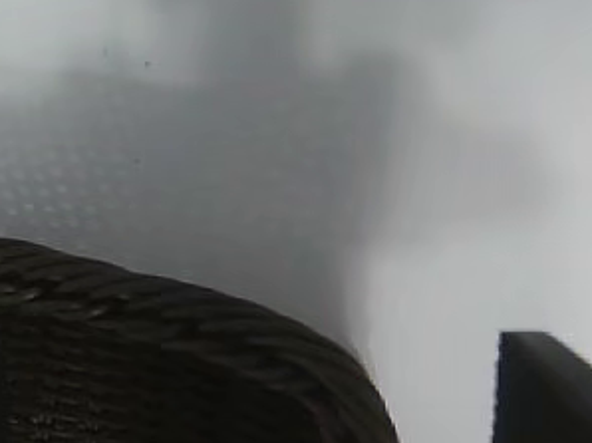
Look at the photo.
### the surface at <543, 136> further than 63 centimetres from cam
No.

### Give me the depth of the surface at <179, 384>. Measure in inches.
~13.4 inches.

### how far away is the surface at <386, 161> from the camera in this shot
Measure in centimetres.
~33.0 centimetres.

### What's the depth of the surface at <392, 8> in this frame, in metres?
~0.336 metres.

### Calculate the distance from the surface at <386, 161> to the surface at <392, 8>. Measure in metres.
~0.052 metres.

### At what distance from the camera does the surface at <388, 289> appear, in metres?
~0.325 metres.

